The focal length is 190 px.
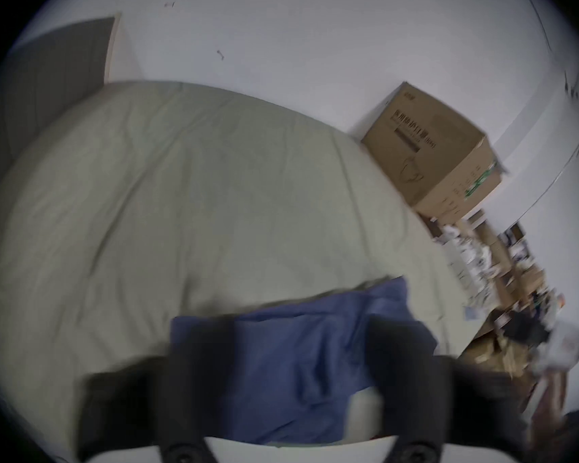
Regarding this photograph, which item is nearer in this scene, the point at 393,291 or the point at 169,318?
the point at 169,318

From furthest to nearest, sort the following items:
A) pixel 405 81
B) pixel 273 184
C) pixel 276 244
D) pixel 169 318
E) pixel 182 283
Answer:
pixel 405 81, pixel 273 184, pixel 276 244, pixel 182 283, pixel 169 318

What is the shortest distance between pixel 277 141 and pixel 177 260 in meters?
0.46

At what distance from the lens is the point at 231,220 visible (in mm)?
307

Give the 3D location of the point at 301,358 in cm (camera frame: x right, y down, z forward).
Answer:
(1.3, 15.2, 19.7)

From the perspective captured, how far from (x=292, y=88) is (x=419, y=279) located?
3.159 ft

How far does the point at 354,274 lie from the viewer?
34.6 cm

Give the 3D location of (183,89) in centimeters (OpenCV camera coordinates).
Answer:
(-44.0, -57.8, 56.8)

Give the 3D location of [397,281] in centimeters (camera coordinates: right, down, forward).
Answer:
(22.4, 10.4, 34.9)

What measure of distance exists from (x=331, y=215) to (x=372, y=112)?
910 mm

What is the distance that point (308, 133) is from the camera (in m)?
0.71

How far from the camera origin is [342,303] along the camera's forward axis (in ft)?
0.90

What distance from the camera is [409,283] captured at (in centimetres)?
40.5

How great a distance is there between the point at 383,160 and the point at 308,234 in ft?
2.65

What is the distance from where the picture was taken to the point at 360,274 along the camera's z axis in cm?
35.2

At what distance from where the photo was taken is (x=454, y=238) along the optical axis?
2.227 ft

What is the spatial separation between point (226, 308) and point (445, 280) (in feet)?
2.29

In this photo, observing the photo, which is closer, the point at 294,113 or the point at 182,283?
the point at 182,283

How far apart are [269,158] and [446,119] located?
2.616 feet

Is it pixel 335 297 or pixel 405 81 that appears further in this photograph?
pixel 405 81

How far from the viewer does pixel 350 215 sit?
1.515 ft

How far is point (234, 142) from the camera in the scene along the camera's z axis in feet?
1.49

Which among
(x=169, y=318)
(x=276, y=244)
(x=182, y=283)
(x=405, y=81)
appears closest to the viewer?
(x=169, y=318)
